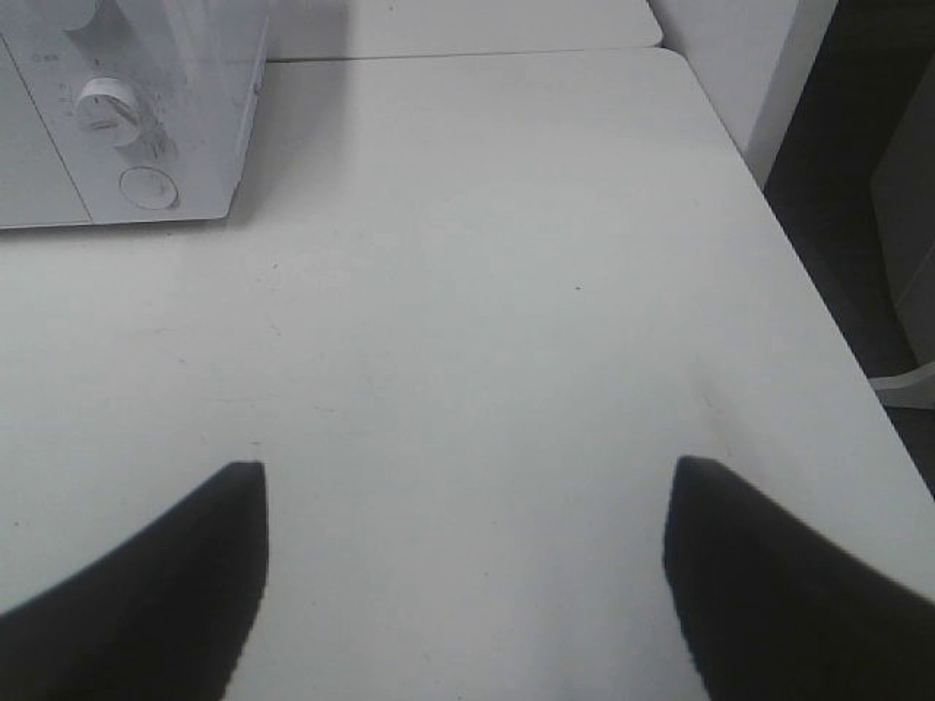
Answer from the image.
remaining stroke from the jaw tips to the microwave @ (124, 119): 0.351 m
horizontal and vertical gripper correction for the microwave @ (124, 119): left: 0.195 m, up: 0.029 m
